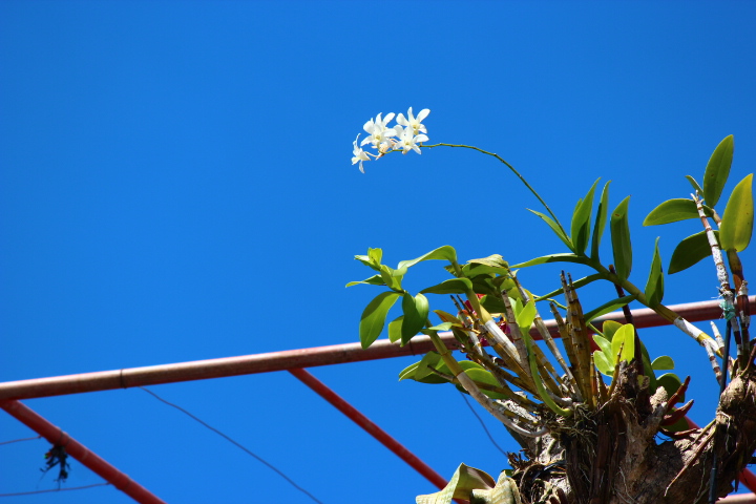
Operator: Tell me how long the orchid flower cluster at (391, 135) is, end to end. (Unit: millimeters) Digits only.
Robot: 111
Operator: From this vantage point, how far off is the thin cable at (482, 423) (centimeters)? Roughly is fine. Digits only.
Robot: 186
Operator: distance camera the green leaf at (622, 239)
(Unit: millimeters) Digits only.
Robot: 1367
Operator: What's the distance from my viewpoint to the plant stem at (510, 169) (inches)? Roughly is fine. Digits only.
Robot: 58
